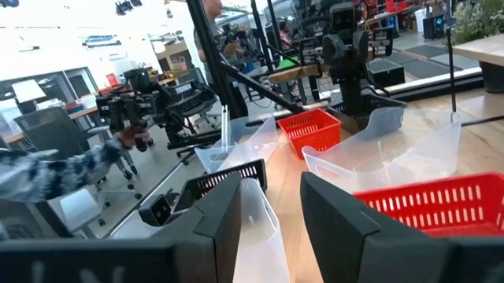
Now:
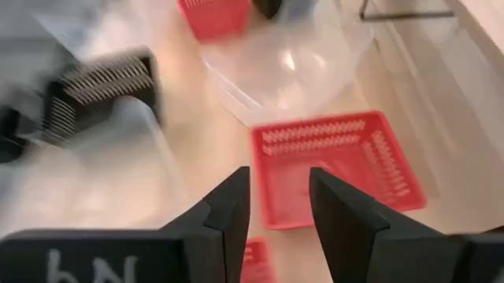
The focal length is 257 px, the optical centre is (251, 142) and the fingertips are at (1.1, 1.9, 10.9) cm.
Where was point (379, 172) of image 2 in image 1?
out of view
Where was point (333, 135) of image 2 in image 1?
[446, 205]
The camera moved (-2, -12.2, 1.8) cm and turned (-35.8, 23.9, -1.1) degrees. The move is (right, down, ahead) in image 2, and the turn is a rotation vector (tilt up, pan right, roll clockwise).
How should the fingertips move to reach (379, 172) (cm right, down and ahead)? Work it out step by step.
In image 1: out of view, so can't triangulate
Estimated depth ~ 30.5 cm
Right of the camera ~ 15.4 cm
Down from the camera ~ 3.6 cm
From the fingertips = (right, down, depth) - fingertips = (15.4, 3.6, 30.5) - (1.1, 1.9, 10.9) = (14.3, 1.7, 19.6) cm
Between the fingers? no
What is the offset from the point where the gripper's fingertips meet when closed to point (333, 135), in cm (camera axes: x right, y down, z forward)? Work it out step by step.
In image 1: (446, 205)
Lens distortion: small
Corrected for the turn = (446, 205) rotated by (35.8, -23.9, 1.1) degrees = (315, 42)
Disparity in y = 42 - 135 = -93 px
Pixels from centre = 42 - 142 = -100 px
Depth = (focal length * move down - pixels from centre * move ahead) / disparity = (257 * (-12.2) - (-100) * 1.8) / (-93) = (-3135.4 - (-180)) / (-93) = -2955.4 / (-93) = 31.8 cm
Right of the camera ~ 10.3 cm
Down from the camera ~ -0.9 cm
From the fingertips = (right, down, depth) - fingertips = (10.3, -0.9, 31.8) - (1.1, 1.9, 10.9) = (9.2, -2.8, 20.9) cm
Between the fingers? no
